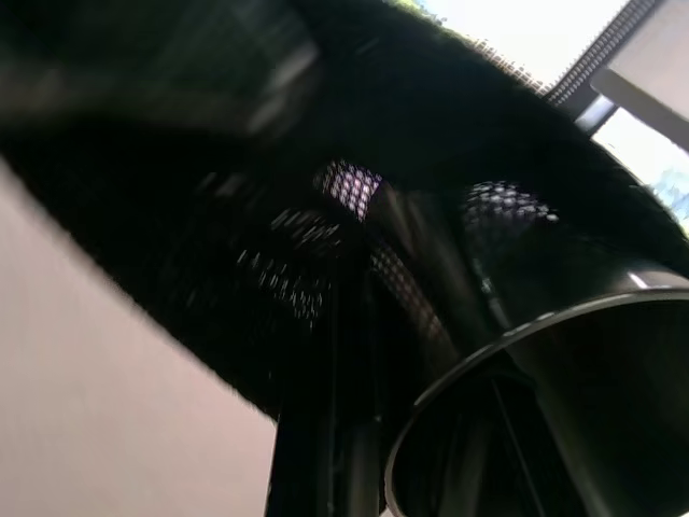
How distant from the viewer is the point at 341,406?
0.057 m

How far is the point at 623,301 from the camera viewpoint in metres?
0.061

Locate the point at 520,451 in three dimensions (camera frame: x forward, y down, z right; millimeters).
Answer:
(56, 26, 24)

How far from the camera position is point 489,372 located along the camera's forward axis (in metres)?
0.063

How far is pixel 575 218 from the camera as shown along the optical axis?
0.280ft

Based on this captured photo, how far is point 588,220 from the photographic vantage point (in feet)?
0.277

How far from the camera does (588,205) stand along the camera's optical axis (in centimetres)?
8.6

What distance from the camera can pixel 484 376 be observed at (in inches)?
2.50

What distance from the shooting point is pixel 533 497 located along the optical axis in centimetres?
5.5
